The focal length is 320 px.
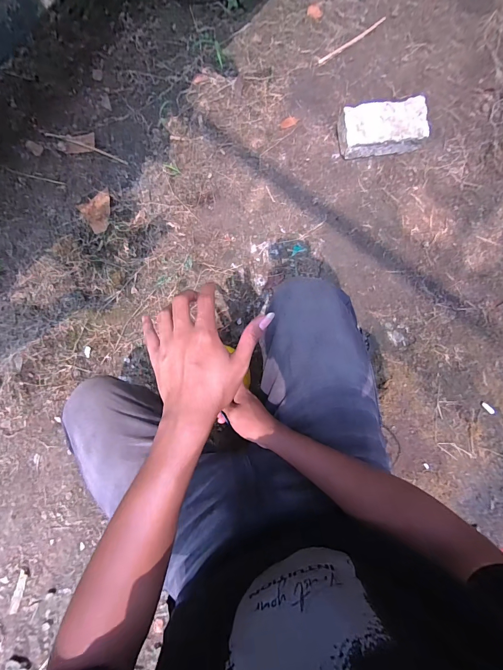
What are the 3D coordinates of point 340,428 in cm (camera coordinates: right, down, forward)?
(12.1, 12.7, 43.9)

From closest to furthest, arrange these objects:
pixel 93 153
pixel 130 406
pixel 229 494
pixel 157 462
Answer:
pixel 157 462 < pixel 229 494 < pixel 130 406 < pixel 93 153

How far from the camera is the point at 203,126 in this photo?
82.9cm

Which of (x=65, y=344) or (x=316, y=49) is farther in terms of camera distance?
(x=316, y=49)

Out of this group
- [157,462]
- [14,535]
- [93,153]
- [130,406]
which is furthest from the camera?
[93,153]

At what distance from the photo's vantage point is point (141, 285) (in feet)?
2.599

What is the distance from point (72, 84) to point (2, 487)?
1.009 m

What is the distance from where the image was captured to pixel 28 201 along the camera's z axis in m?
0.814

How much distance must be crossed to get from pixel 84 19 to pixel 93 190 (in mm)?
469

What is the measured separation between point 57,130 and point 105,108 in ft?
0.438

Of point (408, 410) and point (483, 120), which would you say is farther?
point (483, 120)

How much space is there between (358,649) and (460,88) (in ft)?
3.915

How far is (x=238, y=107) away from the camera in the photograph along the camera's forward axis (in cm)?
83.5

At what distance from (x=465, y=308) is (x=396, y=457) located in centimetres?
39.2

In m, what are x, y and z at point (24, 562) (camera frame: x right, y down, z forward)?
(-0.519, 0.520, 0.736)

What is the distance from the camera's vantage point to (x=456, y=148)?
33.11 inches

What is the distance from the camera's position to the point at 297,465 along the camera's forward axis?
424 mm

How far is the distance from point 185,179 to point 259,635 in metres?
0.861

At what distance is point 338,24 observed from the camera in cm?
86.6

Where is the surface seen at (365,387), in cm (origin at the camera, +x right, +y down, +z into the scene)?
(16.7, 7.7, 47.2)

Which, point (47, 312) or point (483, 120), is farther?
point (483, 120)

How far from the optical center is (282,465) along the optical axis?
45.1cm

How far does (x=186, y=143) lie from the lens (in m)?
0.823
